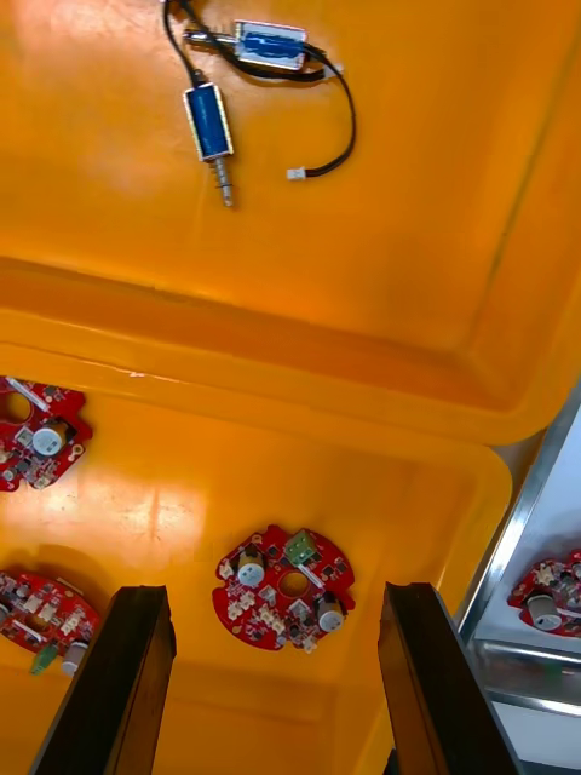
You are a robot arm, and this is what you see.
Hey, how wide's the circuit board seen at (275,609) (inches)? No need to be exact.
approximately 4 in
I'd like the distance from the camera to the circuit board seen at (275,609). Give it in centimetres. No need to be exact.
approximately 31 cm
